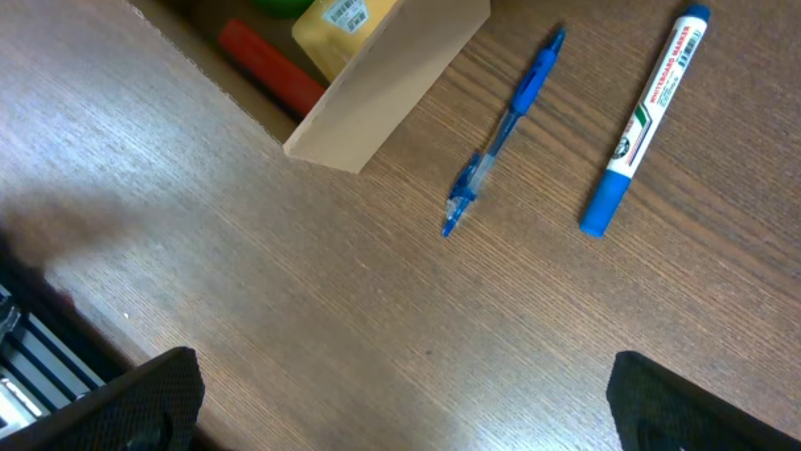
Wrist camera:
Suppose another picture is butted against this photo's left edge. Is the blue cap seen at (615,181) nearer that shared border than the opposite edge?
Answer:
No
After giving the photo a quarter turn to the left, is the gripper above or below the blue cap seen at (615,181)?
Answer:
Below
